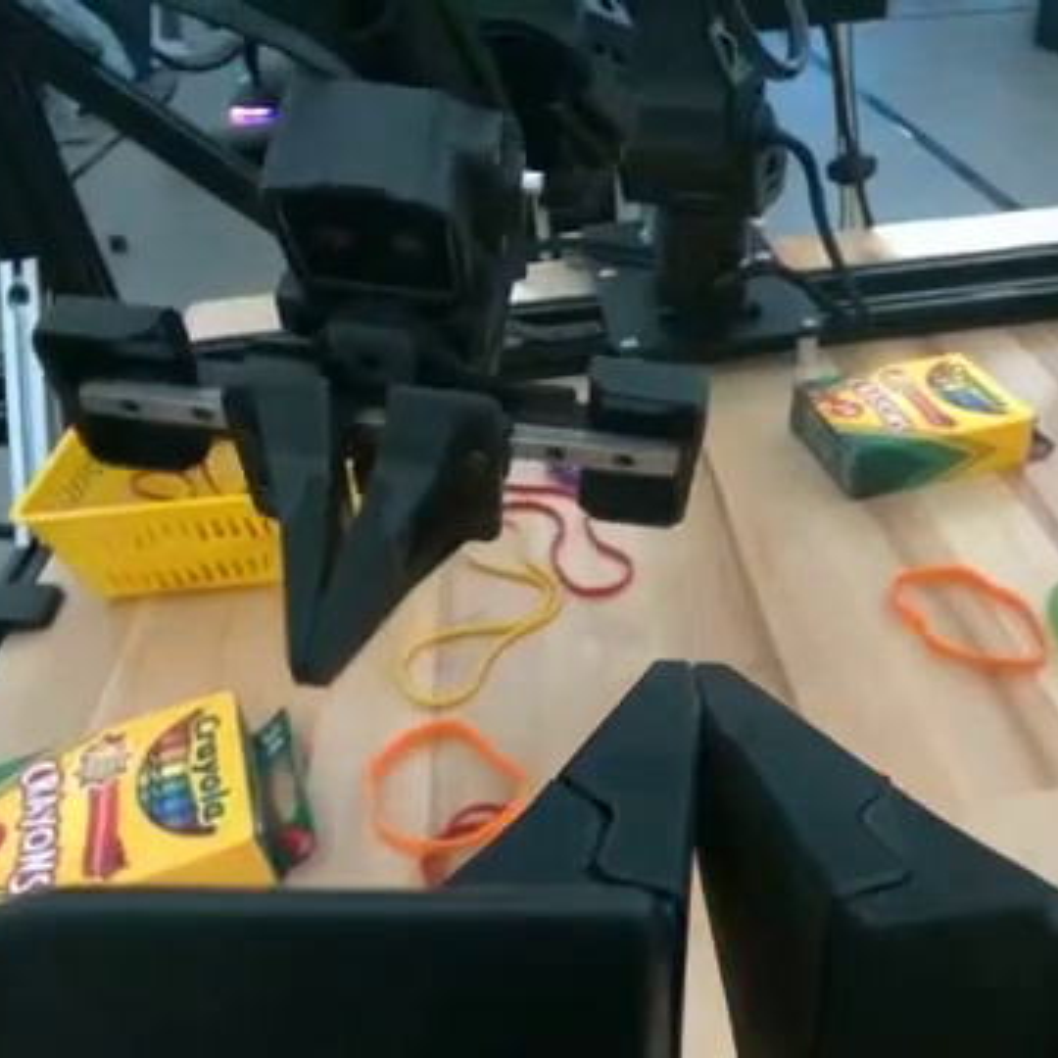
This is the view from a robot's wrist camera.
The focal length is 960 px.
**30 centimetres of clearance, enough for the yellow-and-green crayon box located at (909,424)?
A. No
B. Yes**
B

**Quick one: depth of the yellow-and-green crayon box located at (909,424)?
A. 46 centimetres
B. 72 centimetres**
A

